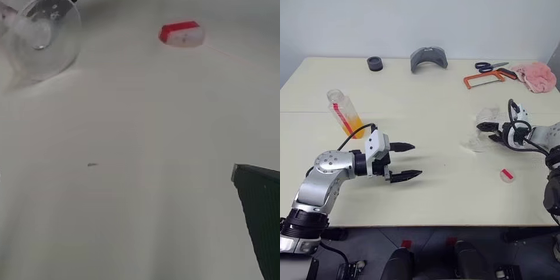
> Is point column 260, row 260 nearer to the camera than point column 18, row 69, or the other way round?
Point column 260, row 260.
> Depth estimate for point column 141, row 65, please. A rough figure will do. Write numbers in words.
Thirty centimetres.
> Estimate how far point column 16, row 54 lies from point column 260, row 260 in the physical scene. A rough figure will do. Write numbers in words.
Twenty-five centimetres.
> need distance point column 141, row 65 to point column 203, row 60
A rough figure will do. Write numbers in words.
Five centimetres.
